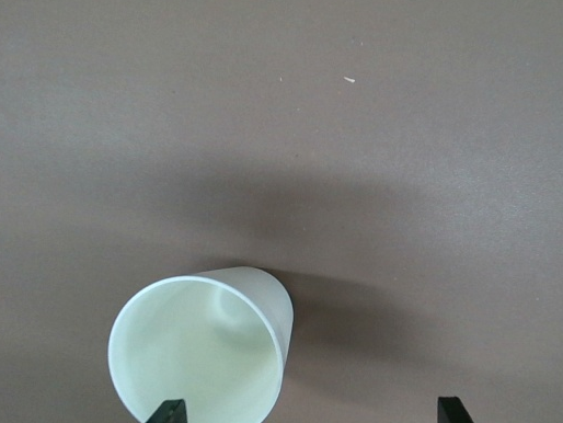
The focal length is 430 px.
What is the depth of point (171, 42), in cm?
24.5
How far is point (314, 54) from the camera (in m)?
0.238
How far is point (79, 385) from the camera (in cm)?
27.7
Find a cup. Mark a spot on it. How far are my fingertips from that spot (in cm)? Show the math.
Where the fingertips would meet: at (312, 403), depth ≈ 16.4 cm
Cup: at (202, 340), depth ≈ 24.5 cm
Ahead = object depth - fingertip depth = 24.5 - 16.4 = 8.1 cm
Right of the fingertips ≈ -6.9 cm
Down from the fingertips ≈ -0.7 cm
Straight-line distance = sqrt(ahead^2 + right^2 + down^2) = sqrt(8.1^2 + (-6.9)^2 + (-0.7)^2) = 10.7 cm
